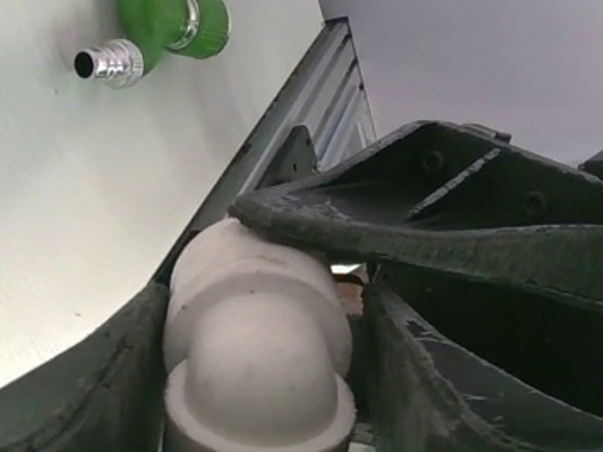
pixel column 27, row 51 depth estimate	0.27 metres
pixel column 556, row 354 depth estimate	0.18 metres
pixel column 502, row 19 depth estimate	0.66 metres
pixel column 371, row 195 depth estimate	0.16 metres
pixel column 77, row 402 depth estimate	0.08 metres
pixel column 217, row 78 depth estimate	0.43 metres
